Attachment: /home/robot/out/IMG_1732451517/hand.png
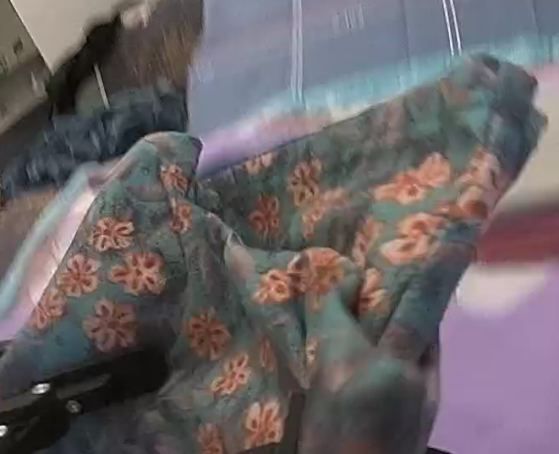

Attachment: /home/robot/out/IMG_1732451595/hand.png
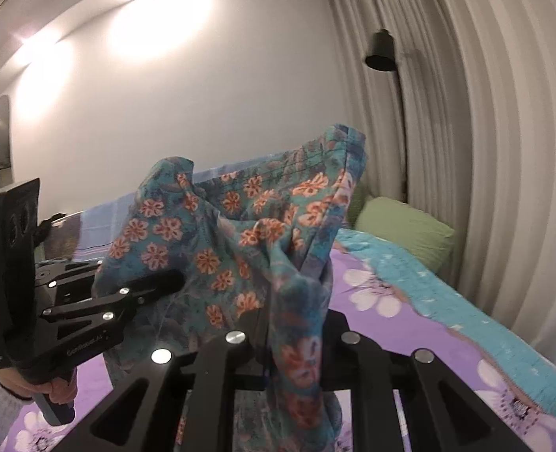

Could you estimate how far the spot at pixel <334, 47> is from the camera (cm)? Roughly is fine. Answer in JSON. {"result_cm": 128}
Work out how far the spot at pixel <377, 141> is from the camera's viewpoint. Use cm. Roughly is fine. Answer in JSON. {"result_cm": 110}
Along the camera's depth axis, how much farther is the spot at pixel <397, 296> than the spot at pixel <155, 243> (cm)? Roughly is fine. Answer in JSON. {"result_cm": 37}
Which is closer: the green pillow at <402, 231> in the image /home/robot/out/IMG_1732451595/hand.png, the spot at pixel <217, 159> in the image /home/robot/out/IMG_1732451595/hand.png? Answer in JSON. {"result": "green pillow at <402, 231> in the image /home/robot/out/IMG_1732451595/hand.png"}
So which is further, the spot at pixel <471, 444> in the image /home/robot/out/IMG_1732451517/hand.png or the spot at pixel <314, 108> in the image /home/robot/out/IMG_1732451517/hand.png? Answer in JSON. {"result": "spot at pixel <314, 108> in the image /home/robot/out/IMG_1732451517/hand.png"}
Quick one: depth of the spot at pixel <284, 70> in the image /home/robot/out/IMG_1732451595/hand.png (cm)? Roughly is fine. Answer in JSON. {"result_cm": 130}
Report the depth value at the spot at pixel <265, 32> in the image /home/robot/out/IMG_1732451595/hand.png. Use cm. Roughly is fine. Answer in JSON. {"result_cm": 121}
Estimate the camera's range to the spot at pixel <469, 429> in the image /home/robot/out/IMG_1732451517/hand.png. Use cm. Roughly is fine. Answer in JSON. {"result_cm": 22}
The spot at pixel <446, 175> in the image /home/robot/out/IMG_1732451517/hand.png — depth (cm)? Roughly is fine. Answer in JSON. {"result_cm": 13}
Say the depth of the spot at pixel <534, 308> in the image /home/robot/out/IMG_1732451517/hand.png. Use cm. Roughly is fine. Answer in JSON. {"result_cm": 26}
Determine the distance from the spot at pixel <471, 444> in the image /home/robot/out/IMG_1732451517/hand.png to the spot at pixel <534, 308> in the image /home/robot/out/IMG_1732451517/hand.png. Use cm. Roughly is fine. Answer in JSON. {"result_cm": 9}
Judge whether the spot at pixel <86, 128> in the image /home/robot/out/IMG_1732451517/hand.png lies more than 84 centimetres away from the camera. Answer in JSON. {"result": true}
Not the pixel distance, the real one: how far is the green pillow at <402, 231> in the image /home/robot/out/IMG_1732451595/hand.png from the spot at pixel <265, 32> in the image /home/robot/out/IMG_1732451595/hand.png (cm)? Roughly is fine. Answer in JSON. {"result_cm": 145}
